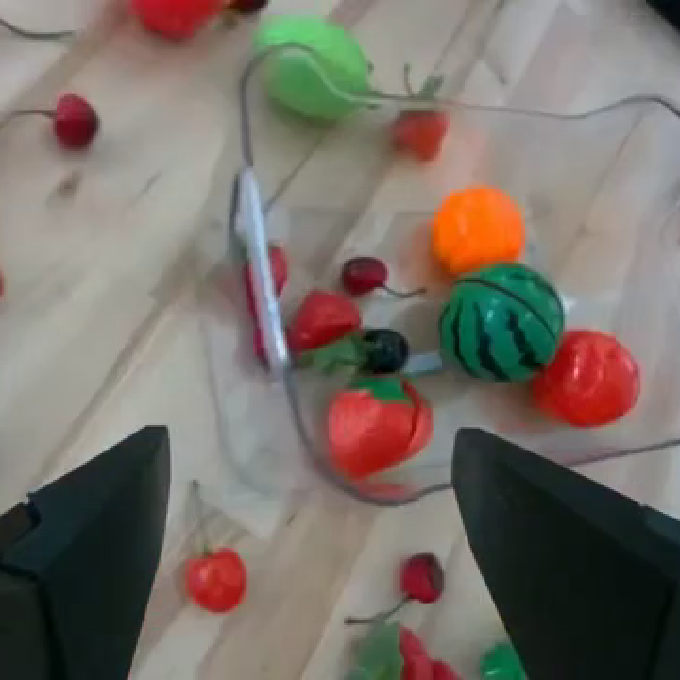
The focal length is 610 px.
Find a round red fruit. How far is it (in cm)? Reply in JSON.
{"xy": [586, 386], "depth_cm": 31.8}
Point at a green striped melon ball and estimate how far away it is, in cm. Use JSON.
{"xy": [503, 314], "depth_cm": 29.8}
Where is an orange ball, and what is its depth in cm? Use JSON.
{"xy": [476, 218], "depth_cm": 33.4}
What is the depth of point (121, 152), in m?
0.309
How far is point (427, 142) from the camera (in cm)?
37.1
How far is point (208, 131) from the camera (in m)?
0.331
